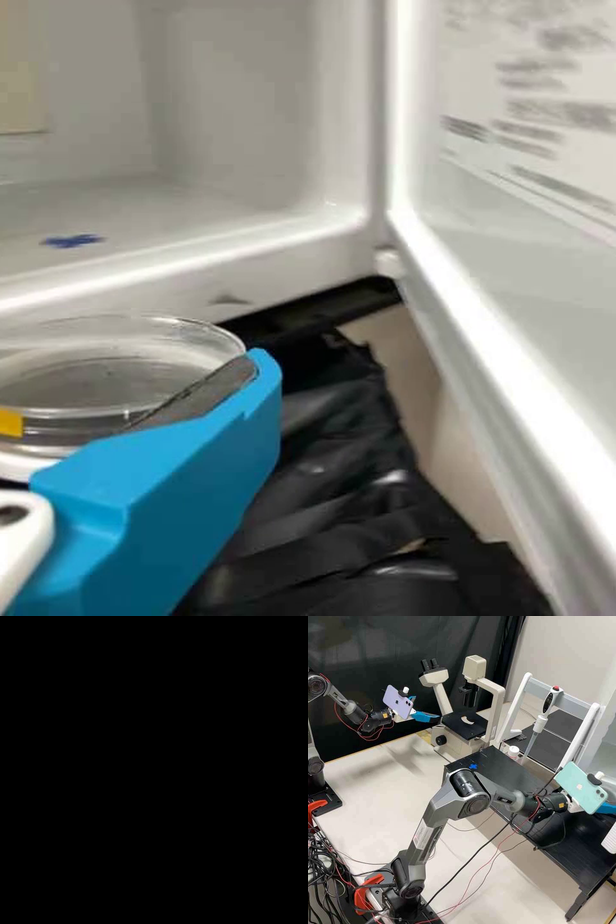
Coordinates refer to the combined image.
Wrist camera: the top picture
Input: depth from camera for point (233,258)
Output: 26.3 centimetres
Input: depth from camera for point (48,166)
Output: 44.7 centimetres
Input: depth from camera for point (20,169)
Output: 43.5 centimetres
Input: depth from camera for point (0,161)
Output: 42.6 centimetres
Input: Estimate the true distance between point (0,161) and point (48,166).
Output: 3.2 centimetres
